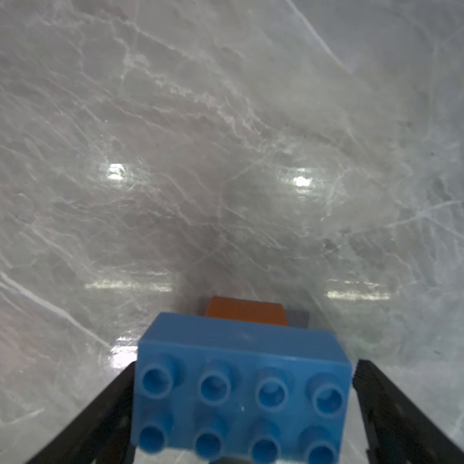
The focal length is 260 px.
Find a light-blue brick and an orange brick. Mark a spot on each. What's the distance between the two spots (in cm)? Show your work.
Light-blue brick: pixel (241, 401), depth ≈ 7.6 cm
Orange brick: pixel (244, 312), depth ≈ 10.5 cm
Gap across the image ≈ 1.5 cm
Depth gap = 10.5 - 7.6 = 2.9 cm
Straight-line distance = sqrt(gap across the image^2 + depth gap^2) = sqrt(1.5^2 + 2.9^2) = 3.3 cm
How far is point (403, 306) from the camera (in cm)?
11.5
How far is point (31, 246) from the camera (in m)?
0.111
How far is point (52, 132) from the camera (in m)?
0.107
